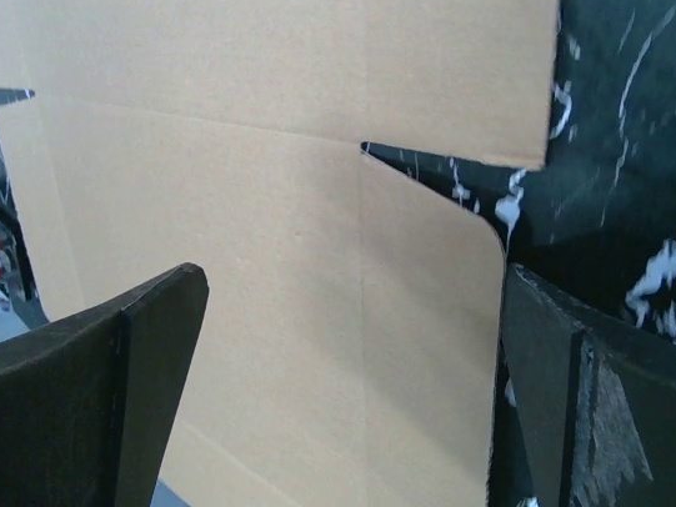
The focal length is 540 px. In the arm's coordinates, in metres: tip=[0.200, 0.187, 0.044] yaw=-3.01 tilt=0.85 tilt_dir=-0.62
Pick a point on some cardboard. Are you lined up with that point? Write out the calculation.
Cardboard: pixel (225, 44)
Where the gripper would land, going straight down: (412, 242)
Gap right in the picture ~ -0.083 m
Gap up in the picture ~ 0.058 m
Picture right, in the arm's axes = (cos(yaw), sin(yaw)) = (cos(-3.01), sin(-3.01)) = (-0.991, -0.131)
Picture up, in the arm's axes = (-sin(yaw), cos(yaw)) = (0.131, -0.991)
Move = gap right * picture right + gap up * picture up = -0.083 * (-0.991, -0.131) + 0.058 * (0.131, -0.991) = (0.090, -0.047) m
New position = tip + move = (0.200, 0.187) + (0.090, -0.047) = (0.290, 0.140) m
Length of the move = sqrt(0.090**2 + (-0.047)**2) = 0.102 m
Lined up (within 0.02 m)? 0.102 >= 0.02, so no
